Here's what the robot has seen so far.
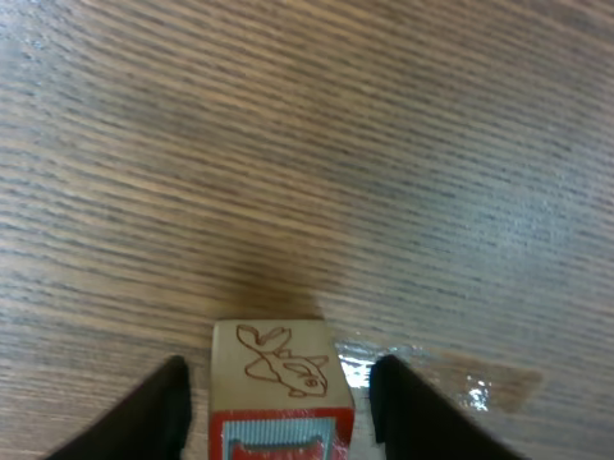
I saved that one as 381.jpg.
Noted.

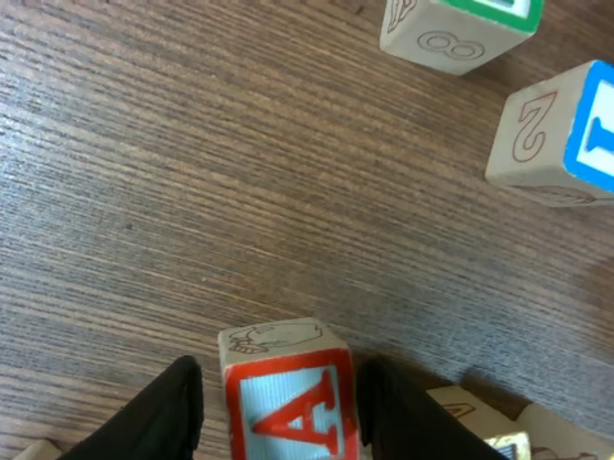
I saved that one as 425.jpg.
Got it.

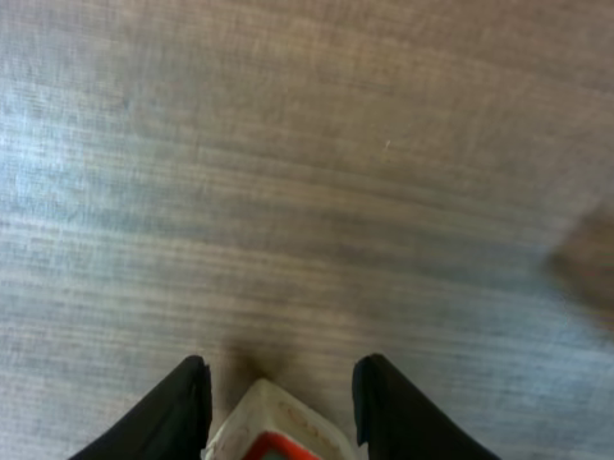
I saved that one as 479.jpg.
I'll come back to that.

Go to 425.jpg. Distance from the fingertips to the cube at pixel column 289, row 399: 0.6 cm.
